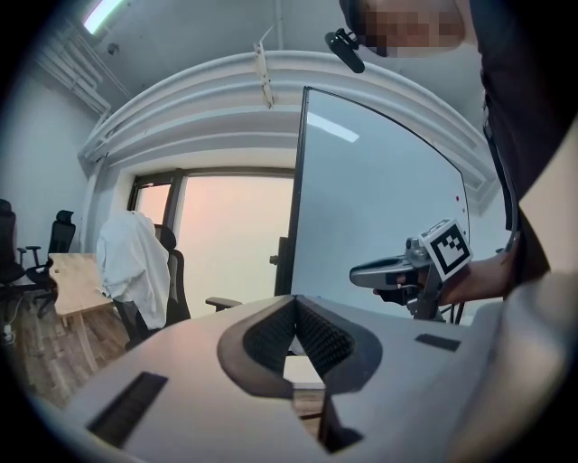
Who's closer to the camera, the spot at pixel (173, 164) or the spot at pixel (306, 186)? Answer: the spot at pixel (306, 186)
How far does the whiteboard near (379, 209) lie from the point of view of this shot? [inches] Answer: 14.4 inches
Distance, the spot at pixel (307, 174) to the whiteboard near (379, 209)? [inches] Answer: 9.4 inches
